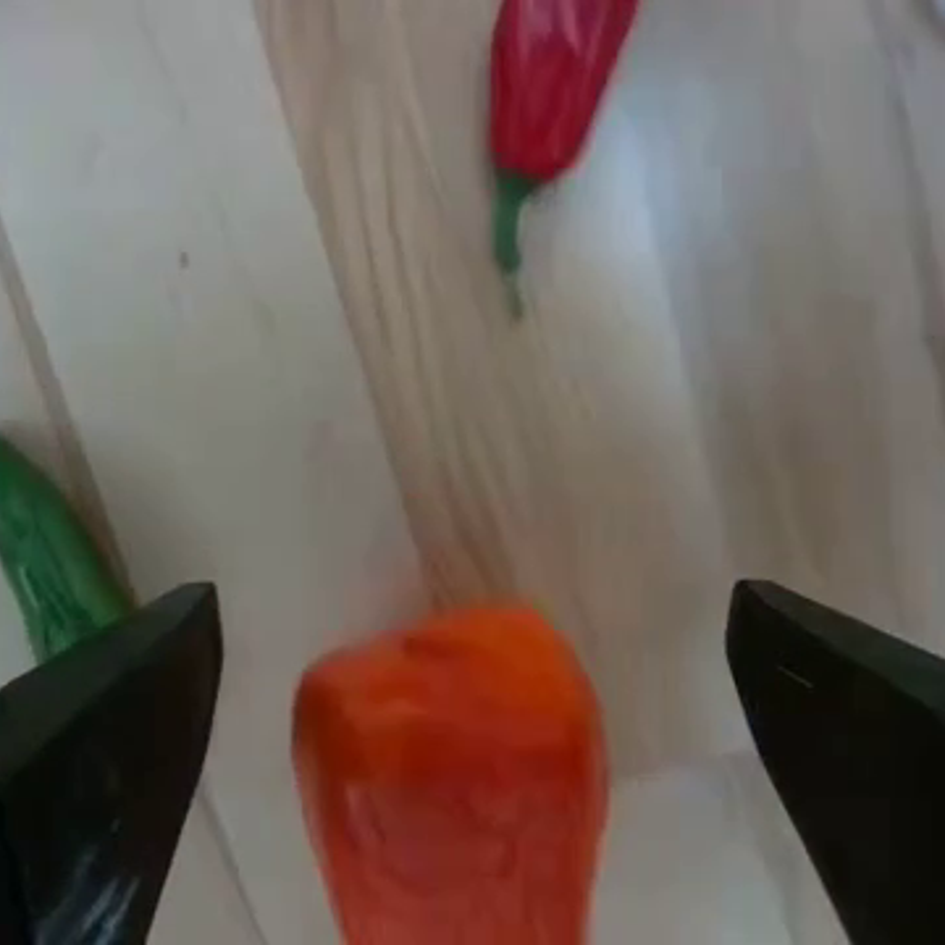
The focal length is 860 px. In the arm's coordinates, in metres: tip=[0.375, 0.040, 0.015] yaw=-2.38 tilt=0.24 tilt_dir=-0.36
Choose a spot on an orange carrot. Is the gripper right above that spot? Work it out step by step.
Orange carrot: at (447, 762)
Where the gripper would land: (480, 585)
Offset right in the picture ≈ -0.004 m
Offset up in the picture ≈ -0.016 m
Picture right, in the arm's axes = (cos(yaw), sin(yaw)) = (cos(-2.38), sin(-2.38)) = (-0.724, -0.690)
Picture up, in the arm's axes = (-sin(yaw), cos(yaw)) = (0.690, -0.724)
Move = offset right * picture right + offset up * picture up = -0.004 * (-0.724, -0.690) + (-0.016) * (0.690, -0.724) = (-0.008, 0.014) m
Goal = tip + move = (0.375, 0.040) + (-0.008, 0.014) = (0.367, 0.054) m
Distance to move = sqrt((-0.008)^2 + 0.014^2) = 0.016 m
Lined up (within 0.02 m)? 0.016 < 0.02, so yes
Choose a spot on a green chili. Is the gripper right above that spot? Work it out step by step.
Green chili: at (45, 570)
Where the gripper would land: (480, 585)
Offset right in the picture ≈ -0.063 m
Offset up in the picture ≈ 0.003 m
Picture right, in the arm's axes = (cos(yaw), sin(yaw)) = (cos(-2.38), sin(-2.38)) = (-0.724, -0.690)
Picture up, in the arm's axes = (-sin(yaw), cos(yaw)) = (0.690, -0.724)
Move = offset right * picture right + offset up * picture up = -0.063 * (-0.724, -0.690) + 0.003 * (0.690, -0.724) = (0.048, 0.041) m
Goal = tip + move = (0.375, 0.040) + (0.048, 0.041) = (0.423, 0.081) m
Distance to move = sqrt(0.048^2 + 0.041^2) = 0.063 m
Lined up (within 0.02 m)? 0.063 >= 0.02, so no
